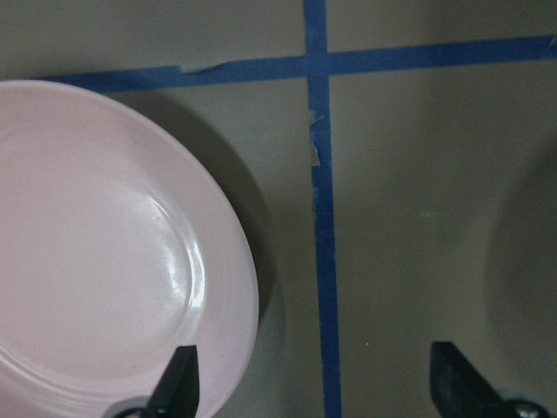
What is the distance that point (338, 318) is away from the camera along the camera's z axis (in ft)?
0.71

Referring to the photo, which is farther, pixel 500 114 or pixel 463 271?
pixel 463 271

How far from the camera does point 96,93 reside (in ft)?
0.58

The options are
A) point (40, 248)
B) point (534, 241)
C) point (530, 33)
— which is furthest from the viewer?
point (40, 248)

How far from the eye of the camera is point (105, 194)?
206mm

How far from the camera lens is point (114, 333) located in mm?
229

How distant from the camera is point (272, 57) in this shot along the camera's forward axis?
18.5 cm

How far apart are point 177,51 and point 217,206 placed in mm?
75

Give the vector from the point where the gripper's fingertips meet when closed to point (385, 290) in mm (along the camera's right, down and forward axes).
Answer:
(42, -16, 50)

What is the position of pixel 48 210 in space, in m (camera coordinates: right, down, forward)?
(-0.122, 0.000, 0.212)

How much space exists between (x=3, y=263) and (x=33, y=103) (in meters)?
0.10

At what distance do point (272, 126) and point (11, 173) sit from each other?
13.8 cm

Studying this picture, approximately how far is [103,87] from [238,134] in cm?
6.9

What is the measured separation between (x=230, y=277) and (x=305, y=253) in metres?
0.04

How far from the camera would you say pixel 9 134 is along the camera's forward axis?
7.87 inches

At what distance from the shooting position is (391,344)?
0.22m

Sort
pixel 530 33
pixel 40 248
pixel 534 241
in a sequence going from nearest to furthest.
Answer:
1. pixel 530 33
2. pixel 534 241
3. pixel 40 248

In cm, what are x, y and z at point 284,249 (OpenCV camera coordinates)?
(0.2, 2.0, 20.9)

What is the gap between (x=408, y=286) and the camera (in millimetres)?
209

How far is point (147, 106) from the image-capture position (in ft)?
0.64

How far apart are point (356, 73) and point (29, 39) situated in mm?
156

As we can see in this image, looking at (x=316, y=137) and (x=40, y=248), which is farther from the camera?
(x=40, y=248)

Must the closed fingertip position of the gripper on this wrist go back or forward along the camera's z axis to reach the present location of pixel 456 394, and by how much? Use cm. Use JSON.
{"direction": "back", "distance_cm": 3.6}

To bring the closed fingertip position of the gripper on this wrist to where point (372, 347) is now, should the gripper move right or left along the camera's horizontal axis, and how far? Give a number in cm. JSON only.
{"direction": "right", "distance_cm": 3.7}

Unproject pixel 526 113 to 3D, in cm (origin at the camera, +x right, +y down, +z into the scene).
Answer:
(11.1, -4.4, 18.2)

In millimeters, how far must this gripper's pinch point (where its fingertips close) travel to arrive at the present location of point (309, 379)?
79

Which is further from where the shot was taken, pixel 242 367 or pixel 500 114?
pixel 242 367
